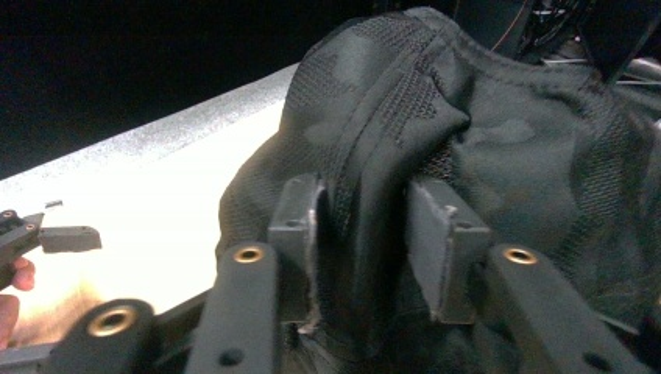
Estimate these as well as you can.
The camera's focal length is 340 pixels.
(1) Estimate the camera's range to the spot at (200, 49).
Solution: Roughly 121.3cm from the viewpoint.
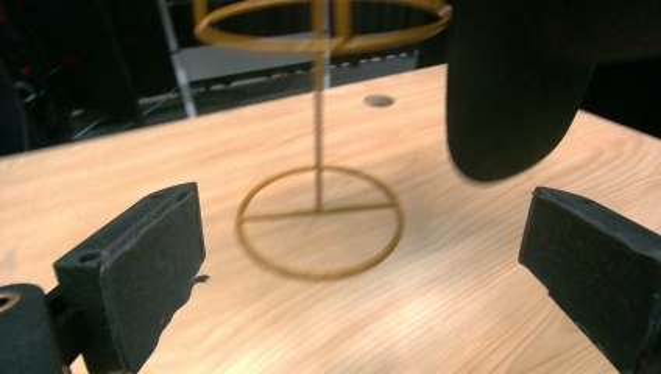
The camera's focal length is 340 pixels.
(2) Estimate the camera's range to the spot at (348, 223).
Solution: Roughly 32.2cm from the viewpoint.
